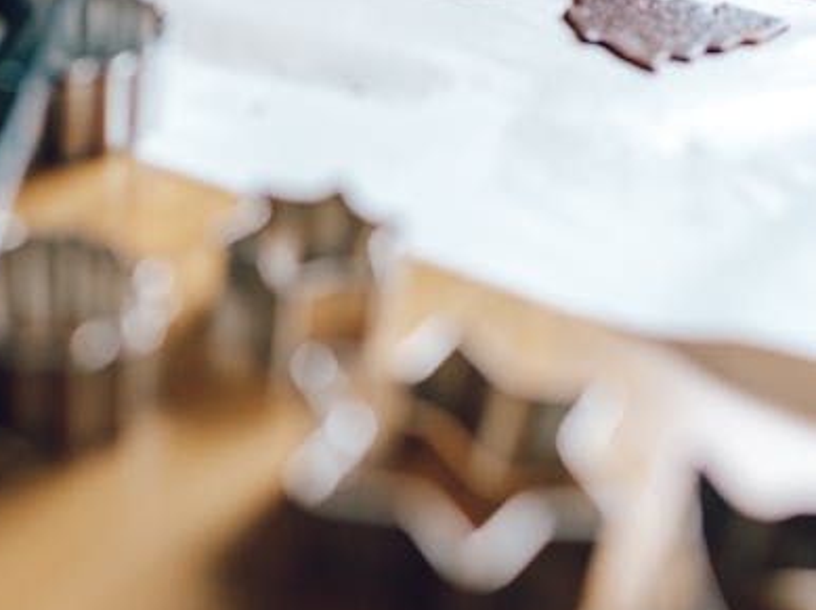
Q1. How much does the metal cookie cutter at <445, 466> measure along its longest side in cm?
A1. I make the metal cookie cutter at <445, 466> about 6.6 cm.

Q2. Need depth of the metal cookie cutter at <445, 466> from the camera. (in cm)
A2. Estimated at 49.4 cm.

